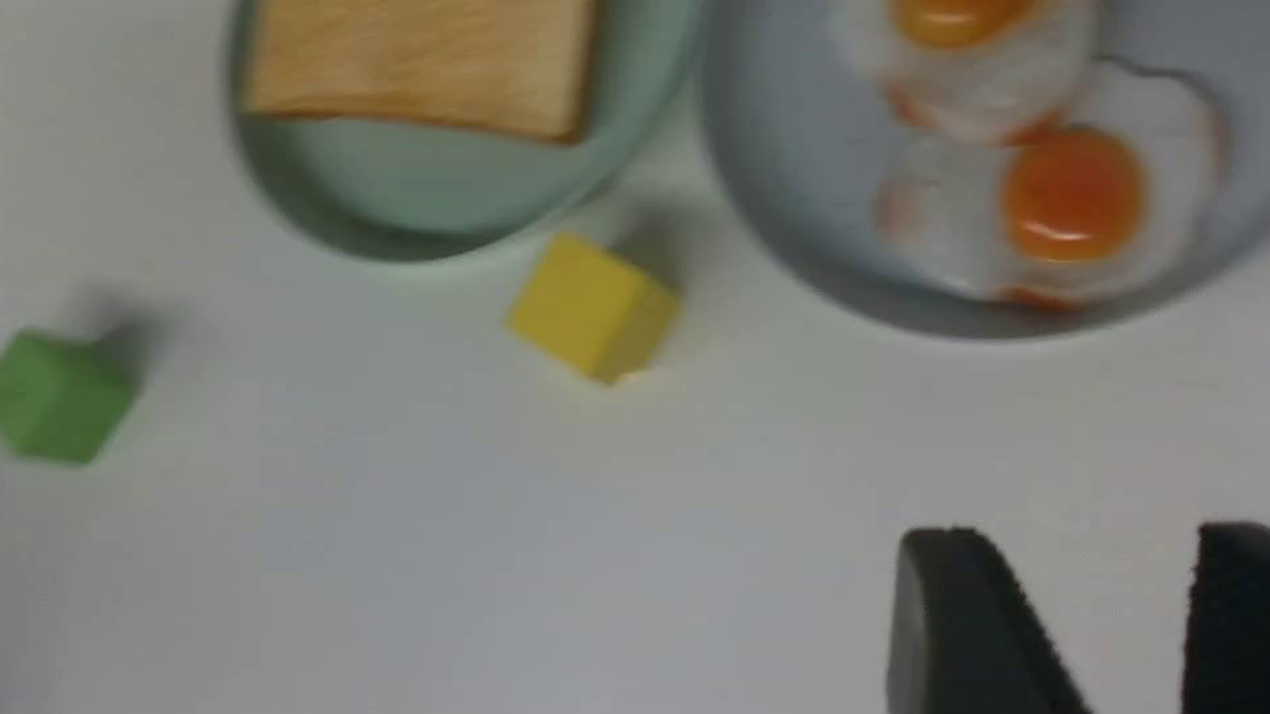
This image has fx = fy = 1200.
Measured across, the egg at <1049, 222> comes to 0.049 metres.
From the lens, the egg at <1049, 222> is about 0.328 metres away.
